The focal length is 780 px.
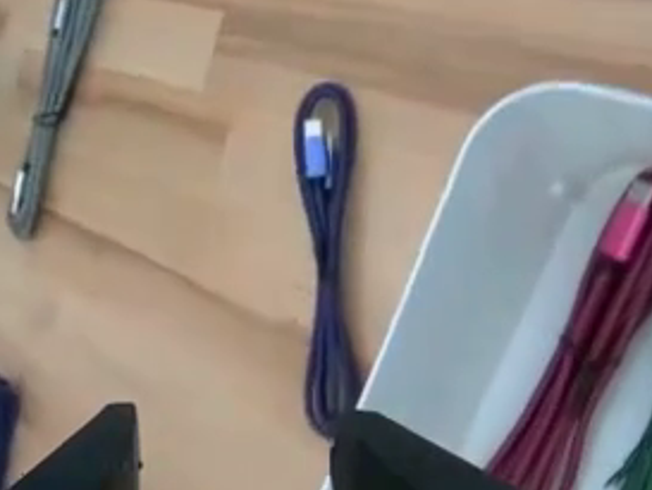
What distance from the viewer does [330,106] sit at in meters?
0.362

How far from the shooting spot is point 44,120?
1.551 feet

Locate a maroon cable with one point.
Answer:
(595, 331)

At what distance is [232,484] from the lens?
0.376 meters

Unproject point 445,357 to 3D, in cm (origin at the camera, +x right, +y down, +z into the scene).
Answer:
(3.9, 3.8, 27.4)

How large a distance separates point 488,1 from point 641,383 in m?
0.155

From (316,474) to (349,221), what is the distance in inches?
4.52

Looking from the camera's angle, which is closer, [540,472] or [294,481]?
[540,472]

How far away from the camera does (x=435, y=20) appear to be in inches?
13.38

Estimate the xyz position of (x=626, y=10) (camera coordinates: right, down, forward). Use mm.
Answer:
(102, -81, 302)

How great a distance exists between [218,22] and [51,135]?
5.61 inches

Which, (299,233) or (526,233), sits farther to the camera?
(299,233)

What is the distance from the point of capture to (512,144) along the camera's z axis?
25.7 cm

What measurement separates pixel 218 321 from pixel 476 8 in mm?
182

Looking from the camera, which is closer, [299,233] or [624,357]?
[624,357]

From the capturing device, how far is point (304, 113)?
1.197 ft

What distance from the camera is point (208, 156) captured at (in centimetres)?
40.3

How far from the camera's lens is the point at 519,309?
0.297 metres
